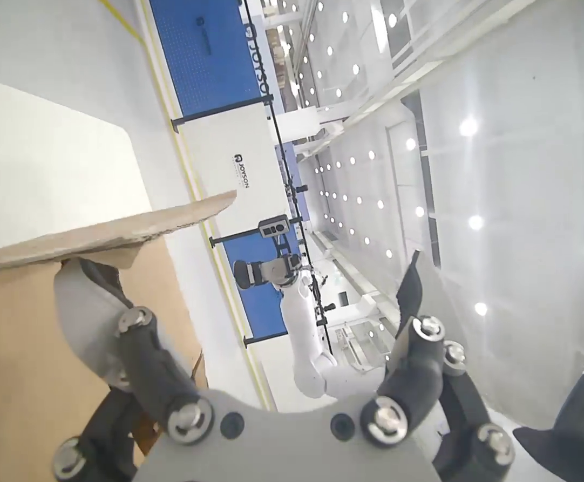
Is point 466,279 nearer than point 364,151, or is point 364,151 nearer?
point 466,279

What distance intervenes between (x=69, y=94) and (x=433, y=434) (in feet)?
6.488

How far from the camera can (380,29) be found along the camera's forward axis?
16.089 ft

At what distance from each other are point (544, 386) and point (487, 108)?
4.589 m

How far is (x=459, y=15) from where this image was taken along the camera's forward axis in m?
3.494

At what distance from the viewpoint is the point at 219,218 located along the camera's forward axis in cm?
306.1

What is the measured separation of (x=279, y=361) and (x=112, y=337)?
12.543ft

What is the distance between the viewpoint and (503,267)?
4330mm

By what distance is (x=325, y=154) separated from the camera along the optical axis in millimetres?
8180

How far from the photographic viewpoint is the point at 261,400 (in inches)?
134.19

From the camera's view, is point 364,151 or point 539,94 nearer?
point 539,94

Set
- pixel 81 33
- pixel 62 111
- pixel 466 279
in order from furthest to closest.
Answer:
pixel 466 279 > pixel 81 33 > pixel 62 111

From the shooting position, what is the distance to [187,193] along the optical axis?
109.98 inches

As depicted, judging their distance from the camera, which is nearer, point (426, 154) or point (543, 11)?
point (543, 11)

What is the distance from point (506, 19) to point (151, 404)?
5.385 meters

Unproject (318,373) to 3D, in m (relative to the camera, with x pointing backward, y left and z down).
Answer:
(-0.662, -0.069, 0.344)

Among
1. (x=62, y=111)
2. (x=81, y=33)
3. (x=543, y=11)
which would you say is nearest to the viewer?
(x=62, y=111)

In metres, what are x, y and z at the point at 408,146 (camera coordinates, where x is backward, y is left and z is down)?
(-5.795, -2.619, -2.126)

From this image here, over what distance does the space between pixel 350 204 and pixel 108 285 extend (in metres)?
8.649

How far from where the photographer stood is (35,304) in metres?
0.150

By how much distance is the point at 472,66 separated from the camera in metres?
4.062

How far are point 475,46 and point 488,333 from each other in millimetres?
5020

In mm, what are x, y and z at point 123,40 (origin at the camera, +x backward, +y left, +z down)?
(-2004, 1388, -1655)
